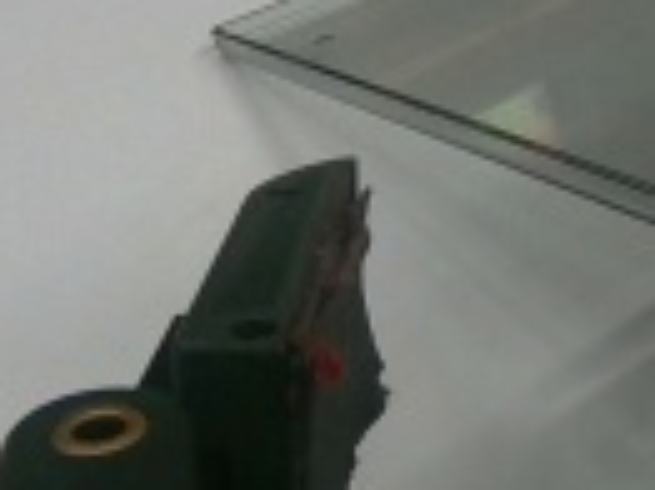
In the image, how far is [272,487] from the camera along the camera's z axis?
0.077 meters

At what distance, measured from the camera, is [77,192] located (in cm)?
18.8

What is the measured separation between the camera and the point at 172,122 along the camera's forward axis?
0.200m

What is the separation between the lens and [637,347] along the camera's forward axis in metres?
0.156

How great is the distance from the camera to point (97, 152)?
19.5 cm

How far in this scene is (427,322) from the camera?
0.532ft

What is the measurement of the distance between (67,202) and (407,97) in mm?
61

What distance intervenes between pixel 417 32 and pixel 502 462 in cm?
10.2

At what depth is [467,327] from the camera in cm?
16.1

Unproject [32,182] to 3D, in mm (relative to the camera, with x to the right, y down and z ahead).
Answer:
(-50, -11, 190)

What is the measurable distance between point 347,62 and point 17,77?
0.205 ft

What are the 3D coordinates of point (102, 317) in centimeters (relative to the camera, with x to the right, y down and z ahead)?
(-3.3, 1.1, 16.8)

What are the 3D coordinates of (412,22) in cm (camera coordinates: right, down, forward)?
(1.8, -4.5, 21.9)

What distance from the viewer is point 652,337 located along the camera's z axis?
0.157m

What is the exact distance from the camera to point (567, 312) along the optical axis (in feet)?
0.531

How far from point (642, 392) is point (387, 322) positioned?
39 mm
